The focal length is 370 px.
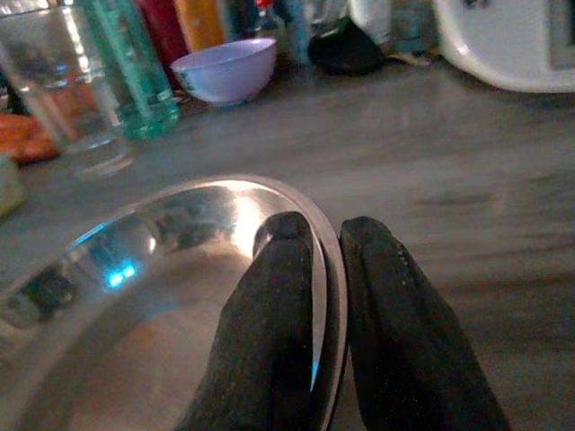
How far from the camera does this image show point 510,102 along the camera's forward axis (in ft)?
0.944

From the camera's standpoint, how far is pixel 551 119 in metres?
0.252

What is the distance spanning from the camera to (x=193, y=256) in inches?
7.09

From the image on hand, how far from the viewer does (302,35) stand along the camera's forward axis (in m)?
0.505

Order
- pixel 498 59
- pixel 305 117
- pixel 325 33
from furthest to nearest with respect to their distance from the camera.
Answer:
pixel 325 33 > pixel 305 117 > pixel 498 59

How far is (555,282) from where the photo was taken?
0.467ft

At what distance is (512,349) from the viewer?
123mm

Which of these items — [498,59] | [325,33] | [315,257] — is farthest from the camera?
[325,33]

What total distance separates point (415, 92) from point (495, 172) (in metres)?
0.164

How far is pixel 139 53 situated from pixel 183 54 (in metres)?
0.125

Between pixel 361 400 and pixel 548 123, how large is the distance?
26.3 centimetres

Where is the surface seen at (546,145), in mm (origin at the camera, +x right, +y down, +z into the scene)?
(163, -42, 227)

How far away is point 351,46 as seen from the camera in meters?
0.458

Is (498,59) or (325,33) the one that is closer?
(498,59)

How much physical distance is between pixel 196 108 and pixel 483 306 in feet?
1.356

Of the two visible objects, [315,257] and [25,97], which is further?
[25,97]

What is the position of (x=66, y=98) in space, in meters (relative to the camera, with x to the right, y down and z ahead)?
(-0.202, -0.103, 0.327)

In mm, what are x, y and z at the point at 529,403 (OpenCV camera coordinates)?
(72, 58, 108)

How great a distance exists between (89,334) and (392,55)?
446 millimetres

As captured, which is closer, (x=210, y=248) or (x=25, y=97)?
(x=210, y=248)

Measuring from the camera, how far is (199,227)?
0.178 m

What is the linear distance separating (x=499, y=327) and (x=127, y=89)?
0.399 m

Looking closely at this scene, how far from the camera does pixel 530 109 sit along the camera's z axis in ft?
0.889
